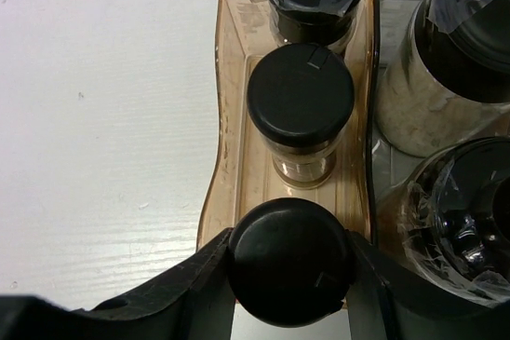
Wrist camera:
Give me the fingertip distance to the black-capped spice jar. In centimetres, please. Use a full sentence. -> The distance separating the black-capped spice jar from the fingertips is 3.0 centimeters.
